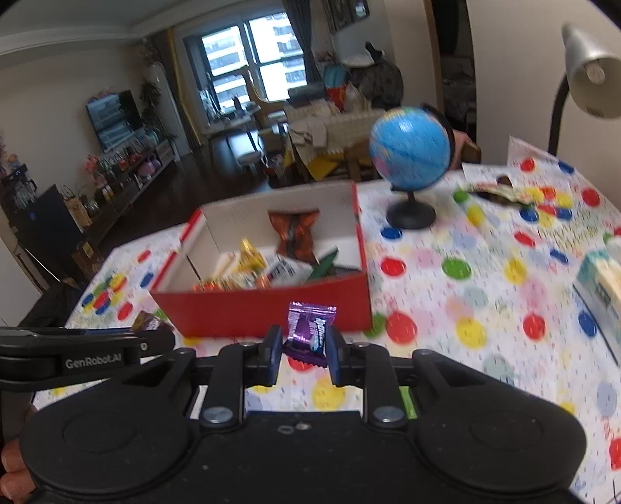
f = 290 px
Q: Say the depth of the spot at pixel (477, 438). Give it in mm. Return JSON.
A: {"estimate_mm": 43}
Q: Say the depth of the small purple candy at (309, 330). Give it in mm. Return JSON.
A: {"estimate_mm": 138}
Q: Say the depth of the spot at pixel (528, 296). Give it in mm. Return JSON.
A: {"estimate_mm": 324}
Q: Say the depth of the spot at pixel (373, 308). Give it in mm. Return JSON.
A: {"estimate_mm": 387}
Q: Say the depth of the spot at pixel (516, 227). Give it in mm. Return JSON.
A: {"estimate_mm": 429}
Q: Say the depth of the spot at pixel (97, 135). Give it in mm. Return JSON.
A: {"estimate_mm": 2644}
